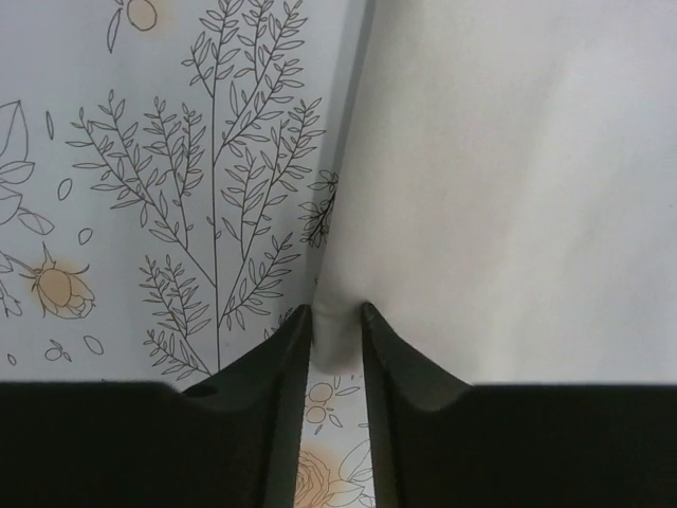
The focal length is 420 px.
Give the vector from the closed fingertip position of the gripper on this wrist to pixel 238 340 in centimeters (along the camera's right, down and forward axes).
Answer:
(-3.5, 1.1, 0.3)

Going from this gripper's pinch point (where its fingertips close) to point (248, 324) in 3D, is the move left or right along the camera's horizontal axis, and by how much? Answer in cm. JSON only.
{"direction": "left", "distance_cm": 3.2}

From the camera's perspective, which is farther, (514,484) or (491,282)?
(491,282)

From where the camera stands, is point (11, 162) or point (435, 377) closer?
point (435, 377)

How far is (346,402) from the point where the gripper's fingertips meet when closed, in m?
0.043

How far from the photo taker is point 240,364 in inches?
3.57

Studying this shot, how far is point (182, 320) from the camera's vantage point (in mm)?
147

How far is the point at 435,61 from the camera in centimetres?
12.8

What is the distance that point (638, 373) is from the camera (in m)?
0.181

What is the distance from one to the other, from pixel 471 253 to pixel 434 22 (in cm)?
7.6

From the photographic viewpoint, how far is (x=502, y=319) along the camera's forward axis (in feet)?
0.519

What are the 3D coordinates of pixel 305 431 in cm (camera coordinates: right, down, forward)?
(-1.4, 7.0, 16.9)

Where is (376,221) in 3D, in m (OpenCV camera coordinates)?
(0.012, -0.012, 0.140)

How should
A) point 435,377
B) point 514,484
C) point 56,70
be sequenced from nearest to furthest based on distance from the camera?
point 514,484, point 435,377, point 56,70

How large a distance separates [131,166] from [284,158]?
47 mm

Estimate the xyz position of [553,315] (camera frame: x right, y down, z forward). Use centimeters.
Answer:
(8.4, 2.2, 16.2)

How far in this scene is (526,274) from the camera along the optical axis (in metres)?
0.154

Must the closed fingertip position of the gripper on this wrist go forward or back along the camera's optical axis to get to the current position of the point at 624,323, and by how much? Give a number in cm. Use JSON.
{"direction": "forward", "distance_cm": 2.2}

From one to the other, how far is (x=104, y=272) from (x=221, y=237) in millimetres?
41

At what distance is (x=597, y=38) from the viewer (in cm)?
13.5

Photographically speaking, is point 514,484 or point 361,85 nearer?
point 514,484

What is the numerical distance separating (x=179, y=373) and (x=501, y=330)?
123mm

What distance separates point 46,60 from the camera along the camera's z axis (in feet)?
0.383

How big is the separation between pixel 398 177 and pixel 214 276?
0.071m

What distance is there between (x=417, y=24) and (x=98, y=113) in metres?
0.099

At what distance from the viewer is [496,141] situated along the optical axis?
0.452ft

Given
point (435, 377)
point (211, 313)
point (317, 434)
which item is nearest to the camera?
point (435, 377)
